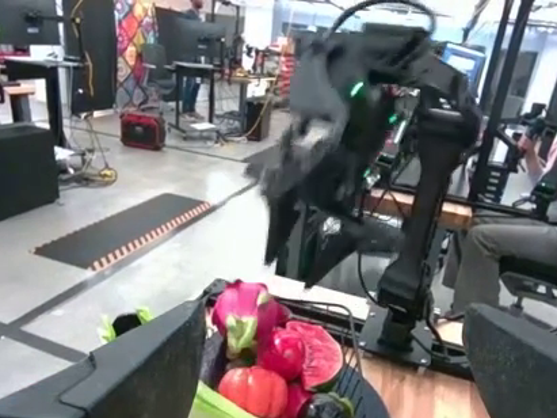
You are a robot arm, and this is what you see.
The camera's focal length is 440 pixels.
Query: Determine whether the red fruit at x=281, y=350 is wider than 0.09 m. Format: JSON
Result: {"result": false}
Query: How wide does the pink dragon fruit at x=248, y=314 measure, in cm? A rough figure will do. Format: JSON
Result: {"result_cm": 8}
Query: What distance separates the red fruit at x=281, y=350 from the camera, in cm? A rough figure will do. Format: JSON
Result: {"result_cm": 53}
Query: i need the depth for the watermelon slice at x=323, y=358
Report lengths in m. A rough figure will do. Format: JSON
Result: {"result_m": 0.59}
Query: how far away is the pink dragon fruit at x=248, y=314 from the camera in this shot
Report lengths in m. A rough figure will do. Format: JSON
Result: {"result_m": 0.55}
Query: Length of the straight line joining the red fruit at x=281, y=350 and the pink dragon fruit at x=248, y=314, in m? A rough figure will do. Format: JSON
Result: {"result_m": 0.06}
